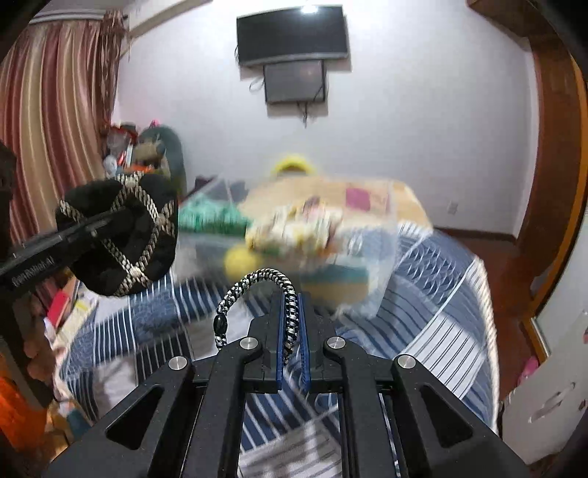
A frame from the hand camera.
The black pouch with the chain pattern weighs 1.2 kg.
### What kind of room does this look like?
Bedroom

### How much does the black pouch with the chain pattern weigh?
The black pouch weighs 1.2 kg.

### I want to know how far the spot at pixel (260, 71) is from the camera. (Unit: mm)
About 1205 millimetres from the camera.

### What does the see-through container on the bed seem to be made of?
Clear plastic

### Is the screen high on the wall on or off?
Off

